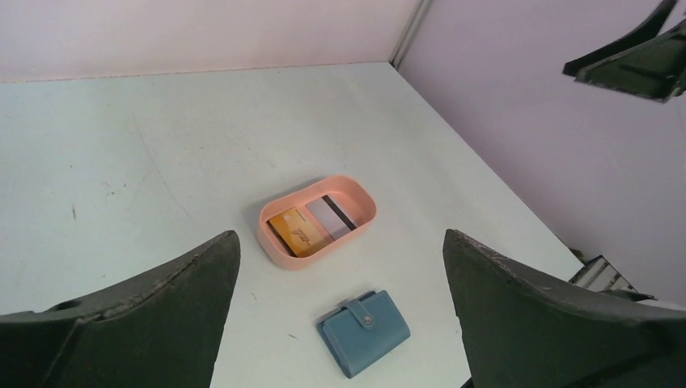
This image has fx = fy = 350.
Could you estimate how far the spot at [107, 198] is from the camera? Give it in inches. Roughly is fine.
18
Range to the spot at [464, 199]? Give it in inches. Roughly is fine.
28
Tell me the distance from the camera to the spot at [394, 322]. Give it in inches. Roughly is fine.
18
